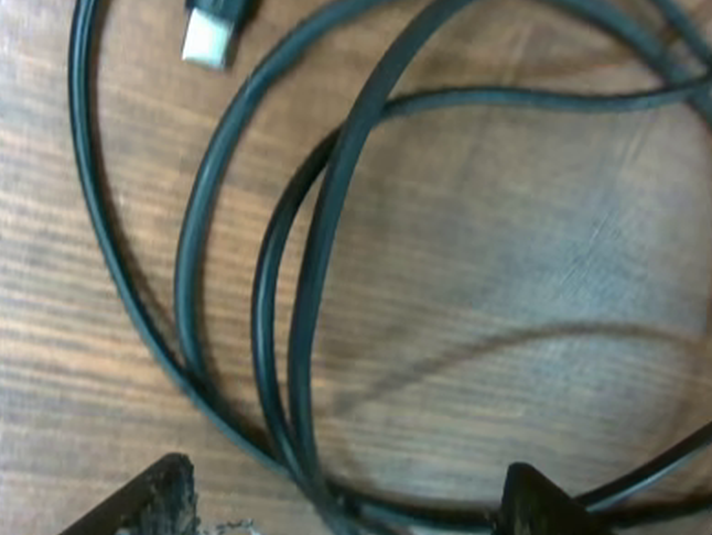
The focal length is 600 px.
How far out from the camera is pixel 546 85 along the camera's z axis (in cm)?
12.5

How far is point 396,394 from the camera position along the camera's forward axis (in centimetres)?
13.7

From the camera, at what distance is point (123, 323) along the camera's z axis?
11.7cm

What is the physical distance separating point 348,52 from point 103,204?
54 mm

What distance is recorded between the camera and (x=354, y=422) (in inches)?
5.38

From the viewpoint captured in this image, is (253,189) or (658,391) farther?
(658,391)

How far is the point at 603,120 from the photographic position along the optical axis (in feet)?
0.429

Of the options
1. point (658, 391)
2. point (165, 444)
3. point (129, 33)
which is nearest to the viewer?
point (129, 33)

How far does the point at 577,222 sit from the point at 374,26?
64mm

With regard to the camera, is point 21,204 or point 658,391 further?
point 658,391

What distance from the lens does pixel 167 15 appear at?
0.104 metres

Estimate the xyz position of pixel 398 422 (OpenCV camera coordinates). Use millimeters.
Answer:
(10, 36, 140)

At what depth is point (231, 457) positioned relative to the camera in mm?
131

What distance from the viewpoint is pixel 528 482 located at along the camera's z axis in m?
0.083

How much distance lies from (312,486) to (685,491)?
11.4 cm

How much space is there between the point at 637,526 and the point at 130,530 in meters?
0.157

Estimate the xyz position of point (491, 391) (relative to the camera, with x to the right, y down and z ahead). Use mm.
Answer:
(33, 30, 144)

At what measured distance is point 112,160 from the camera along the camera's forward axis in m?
0.108

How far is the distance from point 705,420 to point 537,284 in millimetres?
74

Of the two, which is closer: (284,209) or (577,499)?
(284,209)

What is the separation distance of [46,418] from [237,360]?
3.9 cm

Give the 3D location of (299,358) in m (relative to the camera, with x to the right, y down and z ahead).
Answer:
(-0.012, 0.019, 0.125)

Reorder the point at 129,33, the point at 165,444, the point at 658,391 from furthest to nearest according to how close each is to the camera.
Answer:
the point at 658,391 > the point at 165,444 > the point at 129,33
